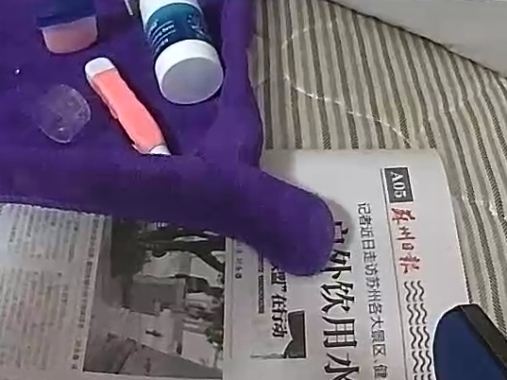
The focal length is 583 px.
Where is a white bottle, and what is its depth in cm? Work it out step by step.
Pixel: (178, 40)
Edge pixels: (149, 46), (207, 30)
Apparent size = sqrt((207 - 149)^2 + (46 - 30)^2) = 60 px
True size: about 3.3 cm
Distance = focal length * true size / apparent size = 583 * 3.3 / 60 = 32.1 cm
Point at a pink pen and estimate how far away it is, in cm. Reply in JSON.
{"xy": [128, 106], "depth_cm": 31.1}
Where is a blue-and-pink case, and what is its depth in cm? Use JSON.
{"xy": [67, 21], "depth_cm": 33.6}
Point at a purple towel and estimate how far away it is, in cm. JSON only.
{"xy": [6, 167], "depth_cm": 26.6}
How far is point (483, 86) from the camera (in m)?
0.342
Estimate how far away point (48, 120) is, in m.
0.306
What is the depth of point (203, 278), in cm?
26.2
